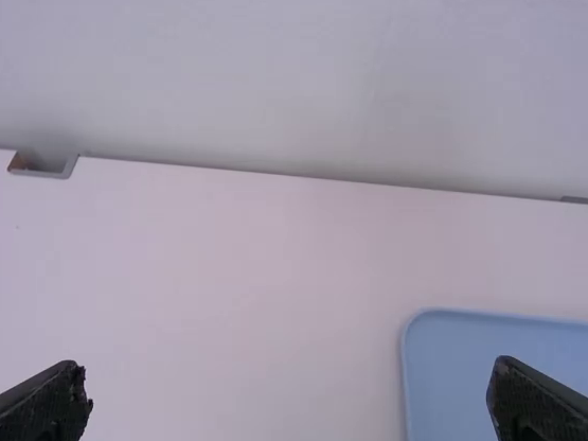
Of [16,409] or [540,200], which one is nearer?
[16,409]

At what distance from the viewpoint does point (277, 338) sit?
342 mm

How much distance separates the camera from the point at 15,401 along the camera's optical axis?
7.1cm

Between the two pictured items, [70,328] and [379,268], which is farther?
[379,268]

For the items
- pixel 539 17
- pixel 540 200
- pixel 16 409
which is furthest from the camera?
pixel 540 200

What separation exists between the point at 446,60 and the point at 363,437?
30.8 cm

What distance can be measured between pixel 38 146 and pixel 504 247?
19.99 inches

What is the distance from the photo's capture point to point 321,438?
302mm

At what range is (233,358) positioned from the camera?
32.9 centimetres

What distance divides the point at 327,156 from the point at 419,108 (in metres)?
0.104

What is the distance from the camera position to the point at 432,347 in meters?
0.345

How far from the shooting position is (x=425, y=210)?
431 mm

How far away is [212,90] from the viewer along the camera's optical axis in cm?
38.8

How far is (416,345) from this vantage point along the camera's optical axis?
345 mm

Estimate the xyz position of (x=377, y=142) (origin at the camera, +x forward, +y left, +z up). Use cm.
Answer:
(42.7, -8.5, 7.9)

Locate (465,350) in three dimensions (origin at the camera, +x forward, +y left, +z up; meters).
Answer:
(0.347, -0.144, -0.109)

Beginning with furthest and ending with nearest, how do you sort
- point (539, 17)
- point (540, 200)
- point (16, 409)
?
point (540, 200), point (539, 17), point (16, 409)

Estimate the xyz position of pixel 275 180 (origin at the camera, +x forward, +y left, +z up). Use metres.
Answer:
(0.437, 0.019, 0.041)

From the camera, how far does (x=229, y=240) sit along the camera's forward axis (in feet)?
1.283

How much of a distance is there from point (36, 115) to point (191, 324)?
10.94 inches

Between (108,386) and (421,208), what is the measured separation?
0.330 meters

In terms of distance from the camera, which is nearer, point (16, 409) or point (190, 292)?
point (16, 409)

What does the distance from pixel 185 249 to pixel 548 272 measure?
34.5cm
